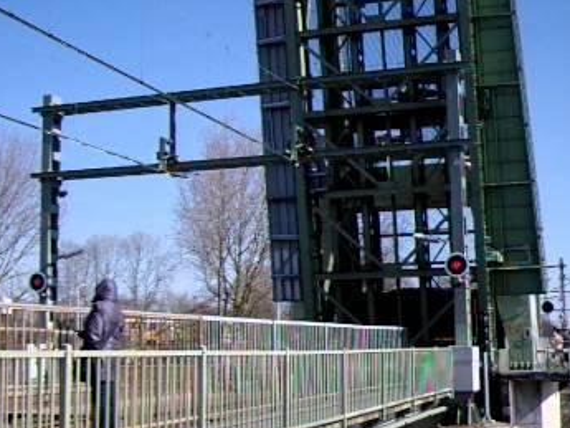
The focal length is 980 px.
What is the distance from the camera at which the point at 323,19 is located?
69.5 feet

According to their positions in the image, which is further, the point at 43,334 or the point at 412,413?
the point at 412,413

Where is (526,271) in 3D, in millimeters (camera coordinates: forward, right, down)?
(21481, 5214, 1250)

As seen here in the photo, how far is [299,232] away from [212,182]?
16708mm

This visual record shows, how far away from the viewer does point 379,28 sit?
20336mm

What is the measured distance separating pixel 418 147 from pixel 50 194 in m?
7.10

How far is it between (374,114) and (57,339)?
12.0m

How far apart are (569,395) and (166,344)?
101 feet

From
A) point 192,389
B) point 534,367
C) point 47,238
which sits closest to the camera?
point 192,389

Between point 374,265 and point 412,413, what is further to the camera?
point 374,265

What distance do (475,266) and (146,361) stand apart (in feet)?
47.1

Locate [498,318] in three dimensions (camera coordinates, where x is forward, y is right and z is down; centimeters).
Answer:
(2206, 474, 231)

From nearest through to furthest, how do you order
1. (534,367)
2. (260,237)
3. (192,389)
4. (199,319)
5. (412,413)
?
(192,389)
(199,319)
(412,413)
(534,367)
(260,237)

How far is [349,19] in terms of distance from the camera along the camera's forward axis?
2116cm

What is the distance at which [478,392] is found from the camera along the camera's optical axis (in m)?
20.1

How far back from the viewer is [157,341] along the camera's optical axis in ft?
31.7

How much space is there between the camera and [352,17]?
69.4 ft

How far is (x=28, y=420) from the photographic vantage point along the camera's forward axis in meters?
5.57

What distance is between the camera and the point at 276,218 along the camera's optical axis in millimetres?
21323

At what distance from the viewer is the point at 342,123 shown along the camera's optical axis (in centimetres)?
2093

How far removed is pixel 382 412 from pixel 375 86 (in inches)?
342

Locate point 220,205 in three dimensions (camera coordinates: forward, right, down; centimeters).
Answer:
(3690, -243, -31)

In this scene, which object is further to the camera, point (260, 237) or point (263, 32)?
point (260, 237)
